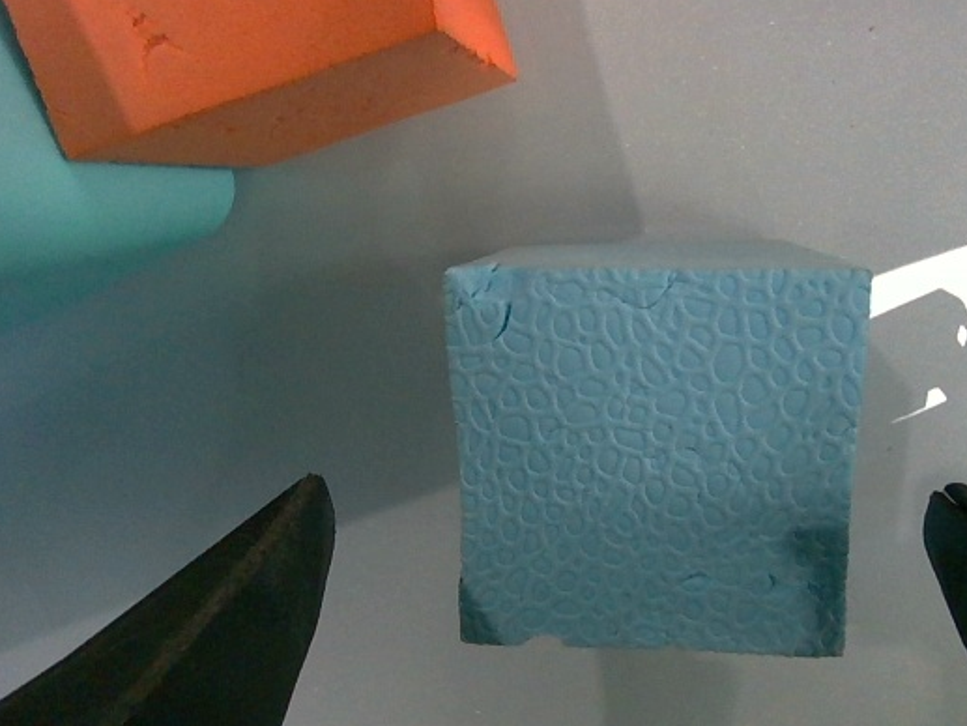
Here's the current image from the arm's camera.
Question: Left or right: where is the orange cube at pixel (x=238, y=4) relative to the jaws? Answer in a sentence.
Answer: The side of the gripper that the orange cube at pixel (x=238, y=4) is on is the left.

Question: Based on the wrist camera image, which vertical direction must the end effector shift to point directly at the orange cube at pixel (x=238, y=4)? Answer in a sentence.
Answer: To point straight at the orange cube at pixel (x=238, y=4), the robot's hand shifts in its camera picture up.

